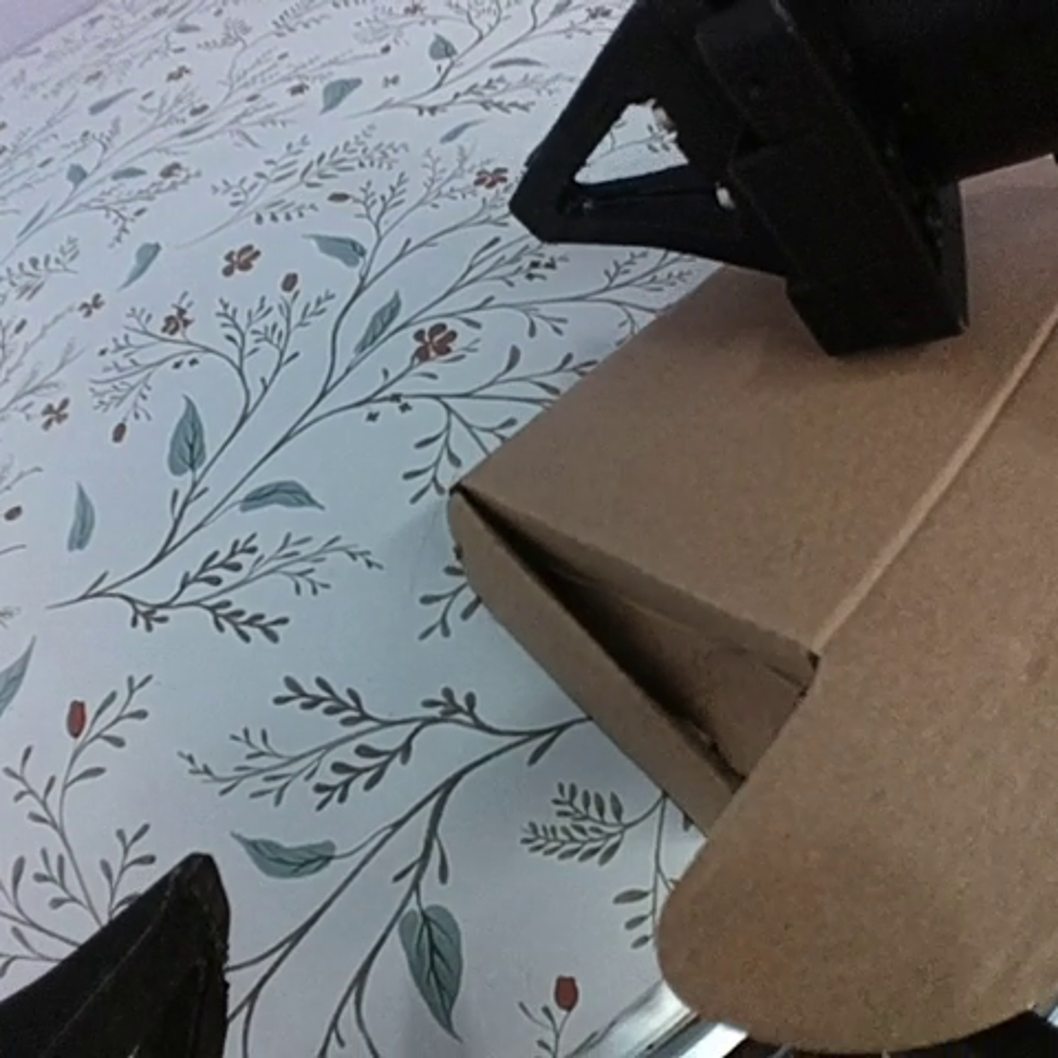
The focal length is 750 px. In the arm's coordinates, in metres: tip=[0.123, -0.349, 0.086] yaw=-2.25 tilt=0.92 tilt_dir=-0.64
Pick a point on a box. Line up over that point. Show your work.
Box: pixel (891, 589)
Where the gripper would land: (522, 895)
Offset right in the picture: about 0.054 m
Offset up in the picture: about 0.038 m
Picture right, in the arm's axes = (cos(yaw), sin(yaw)) = (cos(-2.25), sin(-2.25)) = (-0.628, -0.778)
Picture up, in the arm's axes = (-sin(yaw), cos(yaw)) = (0.778, -0.628)
Move = offset right * picture right + offset up * picture up = 0.054 * (-0.628, -0.778) + 0.038 * (0.778, -0.628) = (-0.004, -0.066) m
Goal = tip + move = (0.123, -0.349) + (-0.004, -0.066) = (0.119, -0.415) m
Length of the move = sqrt((-0.004)^2 + (-0.066)^2) = 0.066 m
Lined up already (within 0.02 m)? 0.066 >= 0.02, so no
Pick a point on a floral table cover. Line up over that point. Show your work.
Floral table cover: pixel (175, 318)
Where the gripper would land: (522, 895)
Offset right in the picture: about -0.131 m
Offset up in the picture: about 0.192 m
Picture right, in the arm's axes = (cos(yaw), sin(yaw)) = (cos(-2.25), sin(-2.25)) = (-0.628, -0.778)
Picture up, in the arm's axes = (-sin(yaw), cos(yaw)) = (0.778, -0.628)
Move = offset right * picture right + offset up * picture up = -0.131 * (-0.628, -0.778) + 0.192 * (0.778, -0.628) = (0.232, -0.019) m
Goal = tip + move = (0.123, -0.349) + (0.232, -0.019) = (0.355, -0.368) m
Length of the move = sqrt(0.232^2 + (-0.019)^2) = 0.233 m
Lined up already (within 0.02 m)? 0.233 >= 0.02, so no
